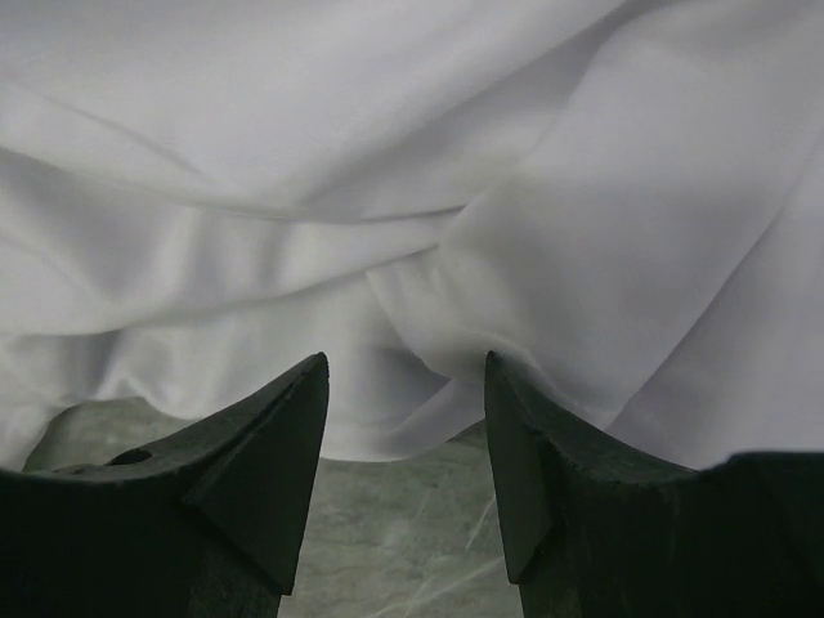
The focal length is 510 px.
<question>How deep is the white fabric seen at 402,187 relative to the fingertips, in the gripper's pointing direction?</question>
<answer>Still 1.4 in.</answer>
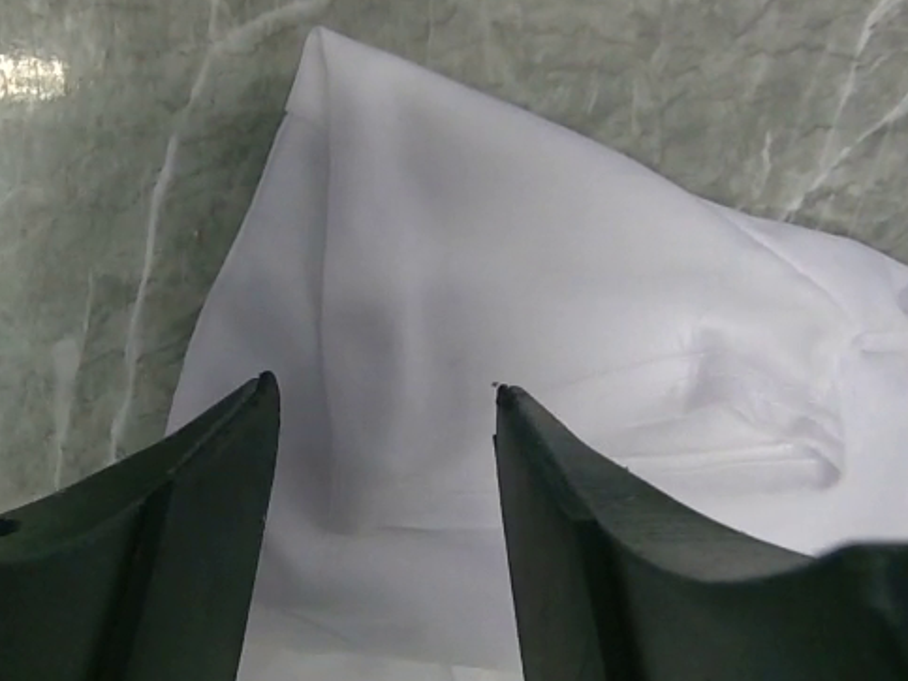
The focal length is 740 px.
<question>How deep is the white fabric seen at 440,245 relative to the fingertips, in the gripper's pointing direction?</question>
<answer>Still 1.9 in.</answer>
